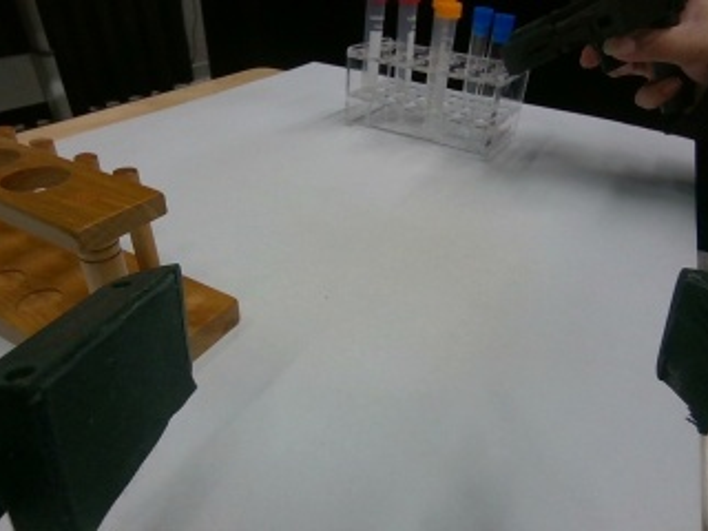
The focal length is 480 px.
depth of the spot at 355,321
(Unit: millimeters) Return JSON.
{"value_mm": 250}
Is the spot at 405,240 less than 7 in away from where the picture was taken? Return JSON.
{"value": false}
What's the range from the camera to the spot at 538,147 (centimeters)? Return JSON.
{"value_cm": 46.5}
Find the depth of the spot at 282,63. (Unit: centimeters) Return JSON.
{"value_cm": 155.2}
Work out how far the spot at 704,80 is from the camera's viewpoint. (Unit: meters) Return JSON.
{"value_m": 0.356}
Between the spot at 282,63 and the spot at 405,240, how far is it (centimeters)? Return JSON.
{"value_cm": 141.4}
